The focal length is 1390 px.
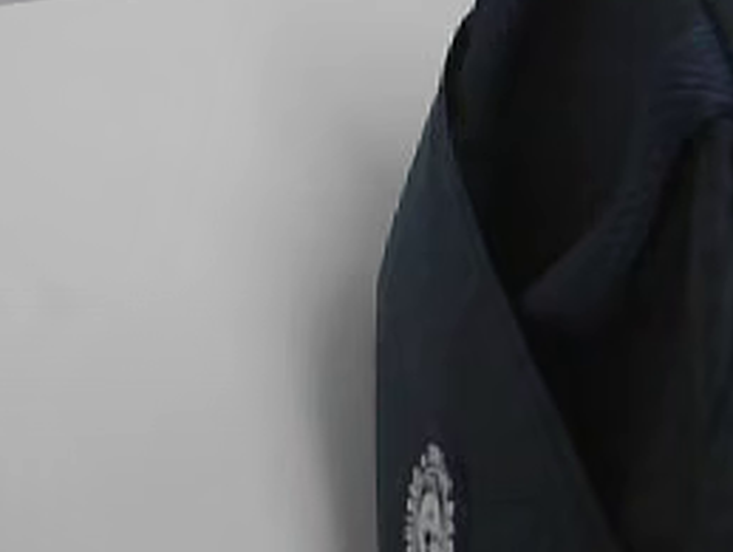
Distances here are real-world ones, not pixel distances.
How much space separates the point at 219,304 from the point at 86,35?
0.154 metres

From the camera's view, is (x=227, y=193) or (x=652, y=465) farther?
(x=227, y=193)

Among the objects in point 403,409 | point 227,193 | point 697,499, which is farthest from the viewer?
point 227,193

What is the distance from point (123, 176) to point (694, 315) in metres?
0.298

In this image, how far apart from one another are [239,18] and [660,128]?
348 mm

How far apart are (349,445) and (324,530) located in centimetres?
3.0

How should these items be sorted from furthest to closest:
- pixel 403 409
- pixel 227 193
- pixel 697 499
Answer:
pixel 227 193
pixel 403 409
pixel 697 499

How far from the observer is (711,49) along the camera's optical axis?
8.91 inches

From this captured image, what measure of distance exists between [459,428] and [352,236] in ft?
0.610

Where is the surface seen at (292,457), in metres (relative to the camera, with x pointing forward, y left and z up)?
(0.395, 0.021, -0.051)

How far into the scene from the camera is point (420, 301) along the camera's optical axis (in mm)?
317

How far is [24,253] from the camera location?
44.3cm

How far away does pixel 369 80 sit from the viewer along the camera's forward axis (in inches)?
20.76

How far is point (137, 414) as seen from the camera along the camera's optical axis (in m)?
0.400

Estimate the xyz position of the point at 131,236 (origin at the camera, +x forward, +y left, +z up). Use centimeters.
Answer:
(45.4, 7.7, 1.3)

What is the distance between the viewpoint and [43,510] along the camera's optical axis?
1.226ft

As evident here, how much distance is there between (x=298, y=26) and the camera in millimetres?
549

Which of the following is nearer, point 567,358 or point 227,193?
point 567,358

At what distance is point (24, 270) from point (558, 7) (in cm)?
21.7

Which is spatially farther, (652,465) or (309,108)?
(309,108)

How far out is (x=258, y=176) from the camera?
1.580 ft

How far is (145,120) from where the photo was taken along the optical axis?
49.7 cm

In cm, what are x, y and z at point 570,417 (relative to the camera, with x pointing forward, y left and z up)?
(25.0, -3.6, -2.5)
